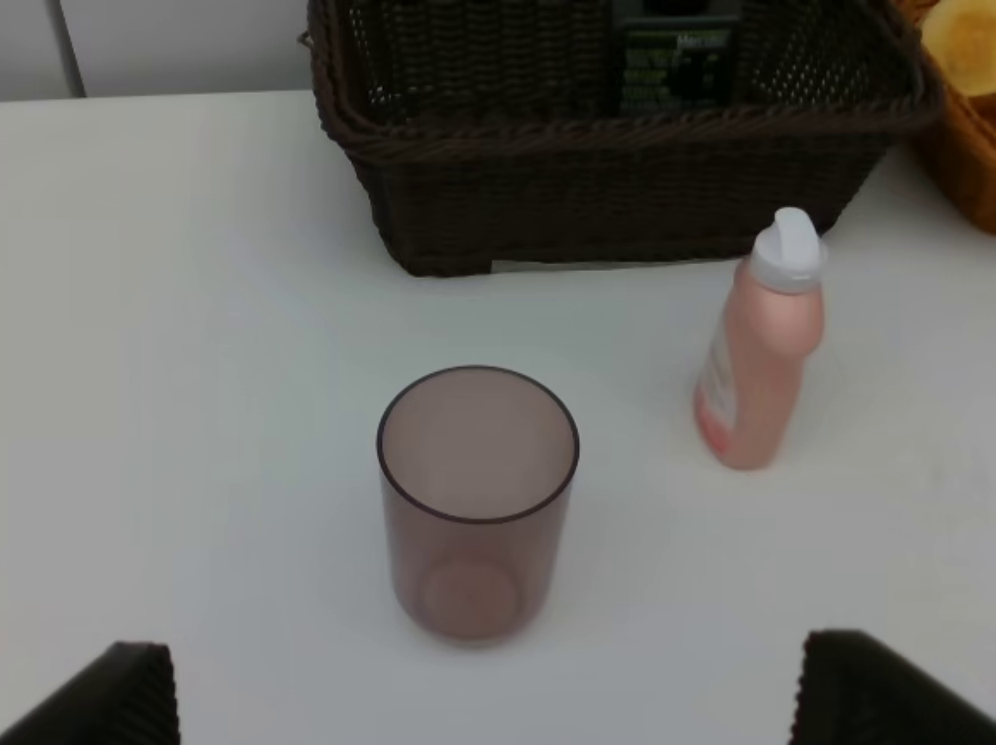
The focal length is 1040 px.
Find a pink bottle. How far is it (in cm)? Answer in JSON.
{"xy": [774, 317], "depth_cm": 41.3}
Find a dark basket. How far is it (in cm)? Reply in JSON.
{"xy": [465, 107], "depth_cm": 64.3}
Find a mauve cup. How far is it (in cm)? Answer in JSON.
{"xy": [479, 446], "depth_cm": 40.0}
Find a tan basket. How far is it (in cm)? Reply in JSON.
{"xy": [955, 149], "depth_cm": 58.3}
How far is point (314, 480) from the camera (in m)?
0.464
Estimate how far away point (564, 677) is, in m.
0.405
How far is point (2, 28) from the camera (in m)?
0.633
